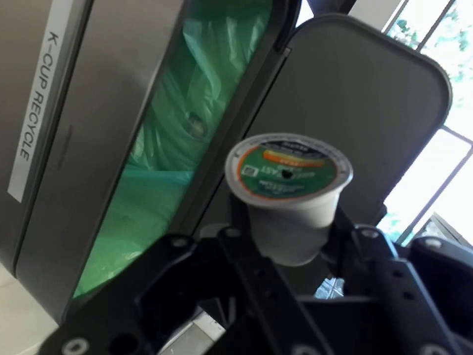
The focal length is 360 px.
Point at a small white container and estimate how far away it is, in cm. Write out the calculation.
Position in the image: (287, 171)
Opposite edges: (225, 172), (333, 216)
Size in the image = sqrt((333 - 225)^2 + (216 - 172)^2) = 117 px
True size: about 4.6 cm
Distance = focal length * true size / size in the image = 360 * 4.6 / 117 = 14.2 cm
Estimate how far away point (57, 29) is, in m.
0.164
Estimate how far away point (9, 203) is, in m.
0.207
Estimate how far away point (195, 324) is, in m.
0.608
